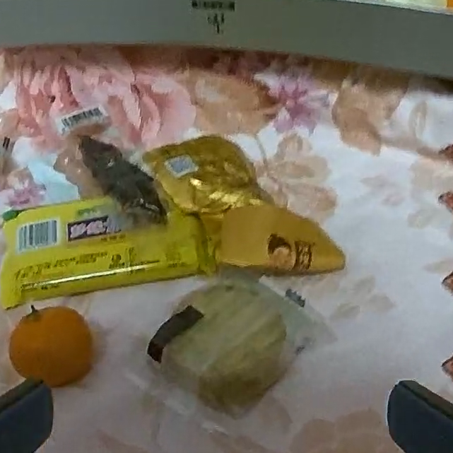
Prompt: Reading the image from its top edge downward, does the yellow bar come before the wrapped pastry?
Response: Yes.

Prompt: Would sliding the gold packet seen at (214, 177) rightward in the image start closing the horizontal gap to the orange seen at (51, 347)?
Response: No.

Prompt: If you cut the photo vertically between the yellow bar and the wrapped pastry, would the wrapped pastry be on the right-hand piece?
Response: Yes.

Prompt: Suppose the wrapped pastry stays put and the orange seen at (51, 347) is blown toward it. Would the orange seen at (51, 347) drift to the right in the photo?
Response: Yes.

Prompt: Which direction, left or right, would you tug the yellow bar to get it nearer the middle of the image?
Response: Right.

